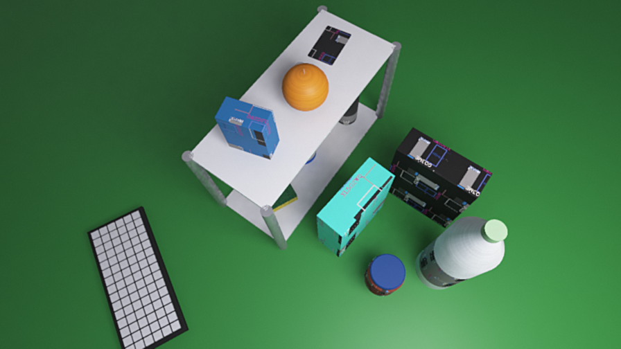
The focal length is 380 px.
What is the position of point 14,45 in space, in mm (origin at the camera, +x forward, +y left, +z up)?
(1101, 862, 377)

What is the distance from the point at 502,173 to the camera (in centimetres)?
88.4

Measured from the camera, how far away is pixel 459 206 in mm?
716

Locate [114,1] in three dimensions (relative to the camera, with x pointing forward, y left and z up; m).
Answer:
(1.156, 0.600, 0.530)

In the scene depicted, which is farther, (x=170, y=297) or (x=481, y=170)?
(x=170, y=297)

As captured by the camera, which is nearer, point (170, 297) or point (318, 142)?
point (318, 142)

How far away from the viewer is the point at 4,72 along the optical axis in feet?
3.48

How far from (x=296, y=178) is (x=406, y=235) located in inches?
11.03

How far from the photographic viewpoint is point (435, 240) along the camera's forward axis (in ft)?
2.23

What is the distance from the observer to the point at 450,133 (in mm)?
930

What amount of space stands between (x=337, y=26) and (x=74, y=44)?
2.678ft

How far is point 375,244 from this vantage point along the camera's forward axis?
2.721 ft

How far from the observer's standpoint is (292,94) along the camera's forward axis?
0.62 metres

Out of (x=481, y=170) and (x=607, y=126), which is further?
(x=607, y=126)

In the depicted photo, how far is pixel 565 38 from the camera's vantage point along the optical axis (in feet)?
3.39

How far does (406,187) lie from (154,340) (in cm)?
60.1

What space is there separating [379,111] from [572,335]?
0.61 metres

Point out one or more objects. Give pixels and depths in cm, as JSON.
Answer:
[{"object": "bottle", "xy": [461, 252], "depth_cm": 56.8}, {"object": "box", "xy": [435, 178], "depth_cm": 69.3}]
